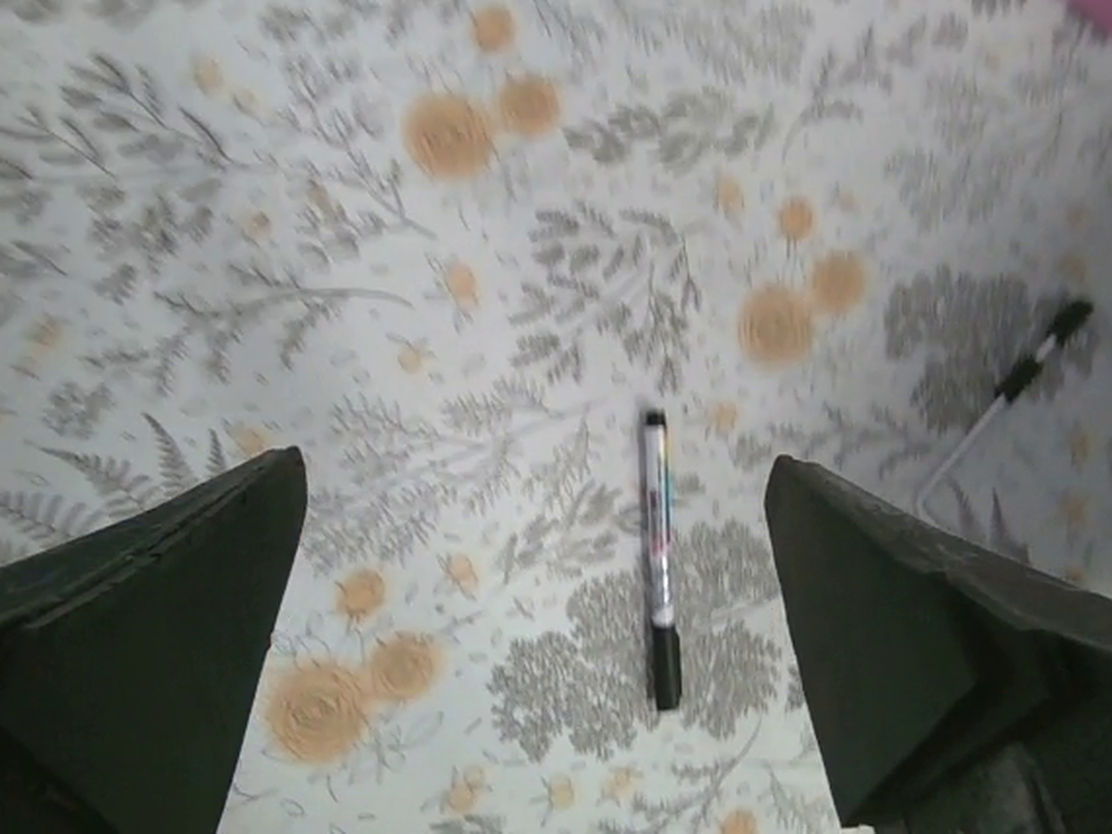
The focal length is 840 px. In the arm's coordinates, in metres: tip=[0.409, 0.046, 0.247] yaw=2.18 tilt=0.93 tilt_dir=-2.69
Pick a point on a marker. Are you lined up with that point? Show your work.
Marker: pixel (655, 429)
Where the gripper would land if lowered straight down: (434, 437)
Error right in the picture ≈ 0.106 m
Error up in the picture ≈ 0.003 m
Picture right, in the arm's axes = (cos(yaw), sin(yaw)) = (cos(2.18), sin(2.18)) = (-0.572, 0.820)
Picture up, in the arm's axes = (-sin(yaw), cos(yaw)) = (-0.820, -0.572)
Move = error right · picture right + error up · picture up = 0.106 · (-0.572, 0.820) + 0.003 · (-0.820, -0.572) = (-0.063, 0.085) m
Target = tip + move = (0.409, 0.046) + (-0.063, 0.085) = (0.346, 0.131) m
Distance to move = √((-0.063)² + 0.085²) = 0.106 m
Lined up (within 0.02 m)? 0.106 ≥ 0.02, so no
